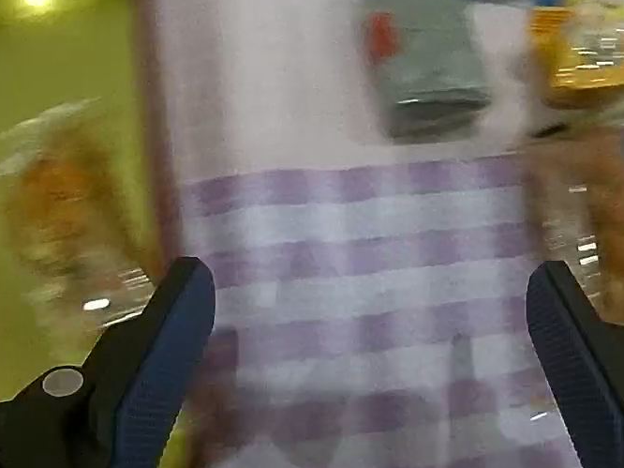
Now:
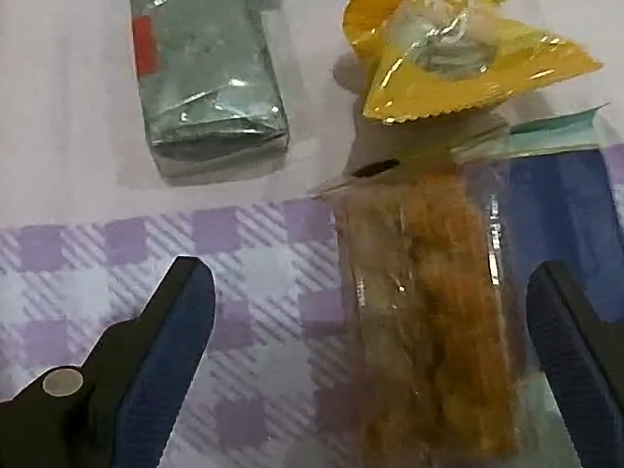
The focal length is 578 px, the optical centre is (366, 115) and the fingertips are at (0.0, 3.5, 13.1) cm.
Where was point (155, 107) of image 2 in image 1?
[398, 79]
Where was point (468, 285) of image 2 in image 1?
[623, 207]
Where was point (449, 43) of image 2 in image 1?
[604, 44]
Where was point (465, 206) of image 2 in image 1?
[622, 154]
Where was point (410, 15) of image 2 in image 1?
[574, 24]
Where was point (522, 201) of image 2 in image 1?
out of view
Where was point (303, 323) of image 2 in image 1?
[496, 246]
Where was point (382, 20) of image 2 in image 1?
[553, 26]
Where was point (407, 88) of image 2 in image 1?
[576, 74]
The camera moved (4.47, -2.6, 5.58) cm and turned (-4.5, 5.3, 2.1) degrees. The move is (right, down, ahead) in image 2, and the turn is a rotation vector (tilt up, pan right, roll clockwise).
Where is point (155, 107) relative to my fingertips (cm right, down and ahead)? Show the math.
Same point in image 1: (398, 79)
Lens distortion: small
Corrected for the turn = (398, 79) rotated by (4.5, -5.3, -2.1) degrees = (342, 33)
Shift in x = 342 − 155 = 187 px
Pixels from centre = 342 − 366 = -24 px
Depth = (focal length × move right − pixels from centre × move ahead) / shift = (578 × 4.47 − (-24) × 5.58) / 187 = (2583.66 − (-133.92)) / 187 = 2717.58 / 187 = 14.5 cm
Right of the camera ≈ -5.6 cm
Down from the camera ≈ -0.2 cm
Offset = (right, down, depth) − fingertips = (-5.6, -0.2, 14.5) − (0.0, 3.5, 13.1) = (-5.6, -3.7, 1.4) cm
Between the fingers? no
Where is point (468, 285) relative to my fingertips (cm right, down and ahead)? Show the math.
Same point in image 1: (623, 207)
Lens distortion: noticeable, but triangulation still works here
Corrected for the turn = (623, 207) rotated by (4.5, -5.3, -2.1) degrees = (562, 150)
Shift in y = 150 − 285 = -135 px
Pixels from centre = 150 − 115 = 35 px
Depth = (focal length × move down − pixels from centre × move ahead) / shift = (578 × (-2.6) − 35 × 5.58) / (-135) = (-1502.8 − 195.3) / (-135) = -1698.1 / (-135) = 12.6 cm
Right of the camera ≈ 2.3 cm
Down from the camera ≈ 3.9 cm
Offset = (right, down, depth) − fingertips = (2.3, 3.9, 12.6) − (0.0, 3.5, 13.1) = (2.3, 0.4, -0.5) cm
Between the fingers? maybe
